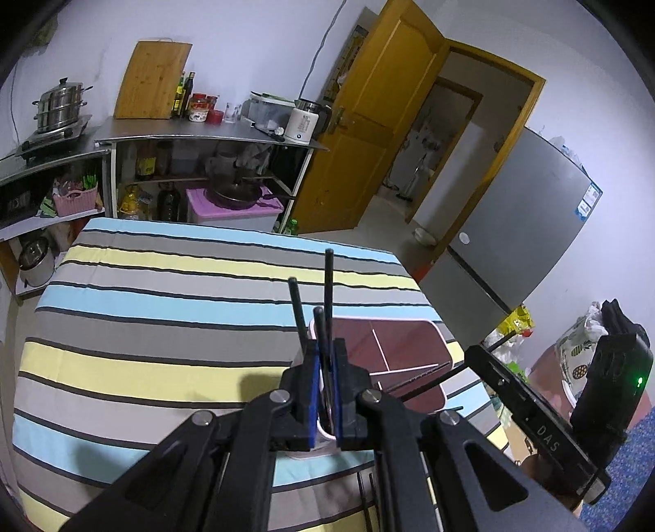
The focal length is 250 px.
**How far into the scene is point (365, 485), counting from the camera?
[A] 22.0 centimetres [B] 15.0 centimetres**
[A] 22.0 centimetres

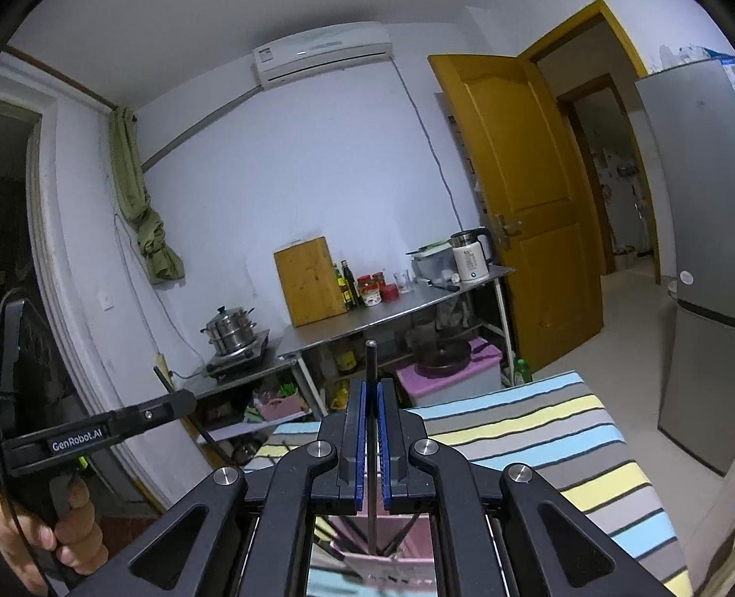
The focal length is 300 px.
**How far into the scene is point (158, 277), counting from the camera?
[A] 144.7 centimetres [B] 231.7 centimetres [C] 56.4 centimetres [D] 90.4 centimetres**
[A] 144.7 centimetres

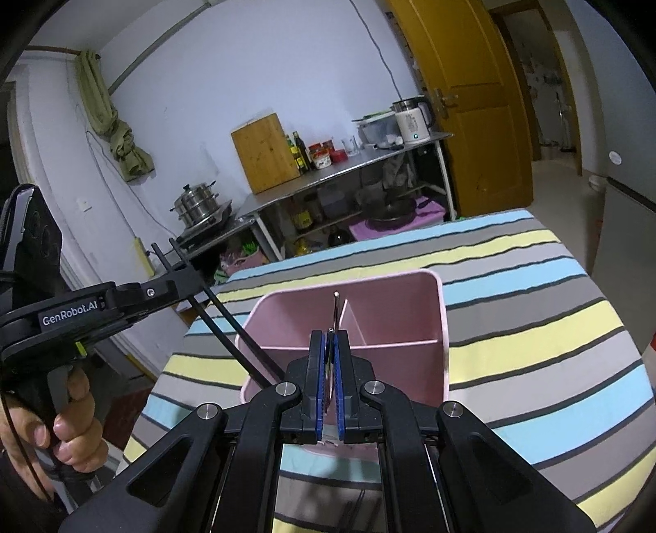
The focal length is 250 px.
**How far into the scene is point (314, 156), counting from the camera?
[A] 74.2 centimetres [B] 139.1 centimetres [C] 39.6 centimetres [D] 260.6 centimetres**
[B] 139.1 centimetres

